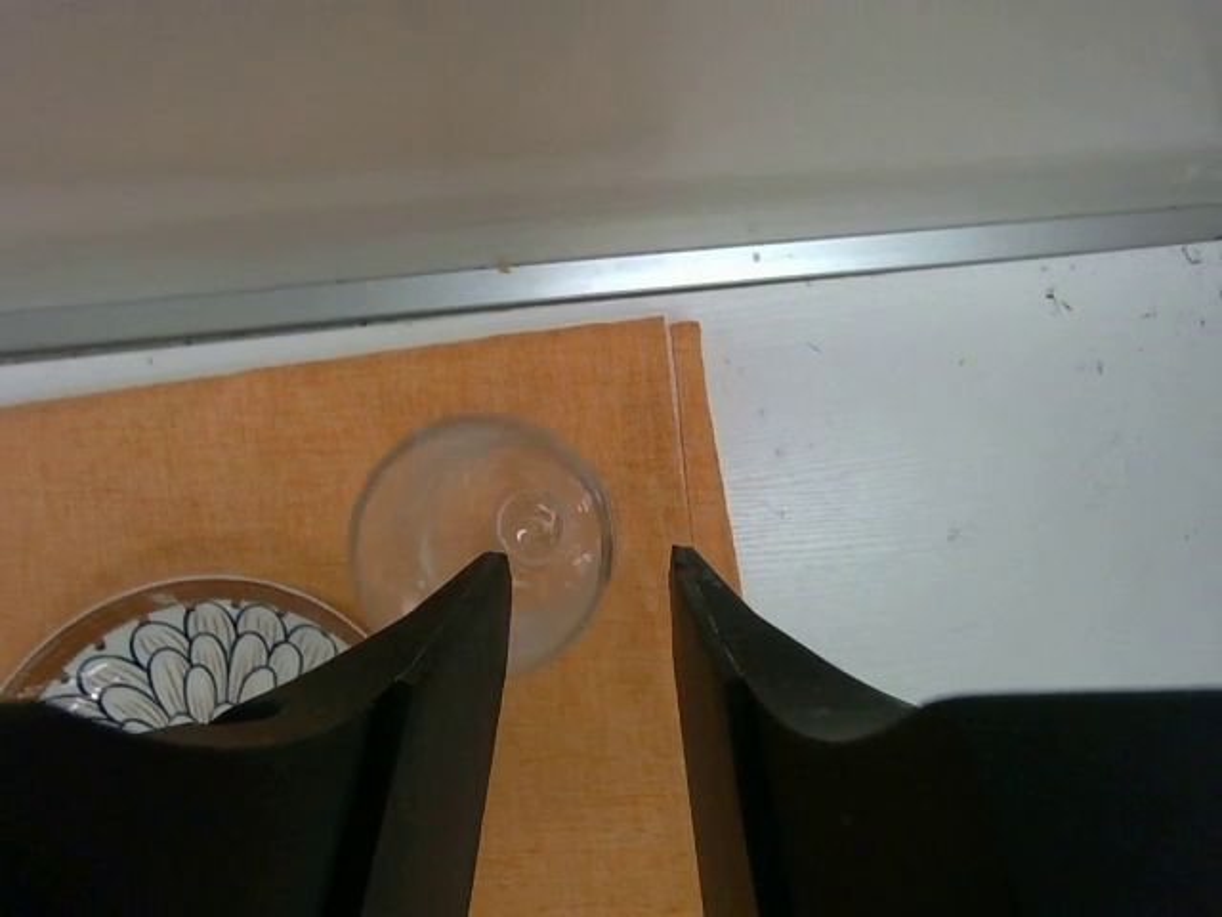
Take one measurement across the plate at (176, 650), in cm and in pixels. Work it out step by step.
Real size ≈ 14.6 cm
Edge pixels: (13, 675), (356, 628)
Size in the image = √((356 - 13)² + (675 - 628)²) = 346 px
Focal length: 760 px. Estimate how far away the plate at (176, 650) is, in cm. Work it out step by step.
Depth = focal length · real size / size in the image = 760 · 14.6 / 346 = 32.1 cm
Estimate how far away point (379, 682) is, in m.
0.082
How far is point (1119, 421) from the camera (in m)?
0.386
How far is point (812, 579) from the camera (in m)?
0.370
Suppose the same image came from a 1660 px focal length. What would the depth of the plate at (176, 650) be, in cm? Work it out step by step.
Depth = focal length · real size / size in the image = 1660 · 14.6 / 346 = 70.0 cm
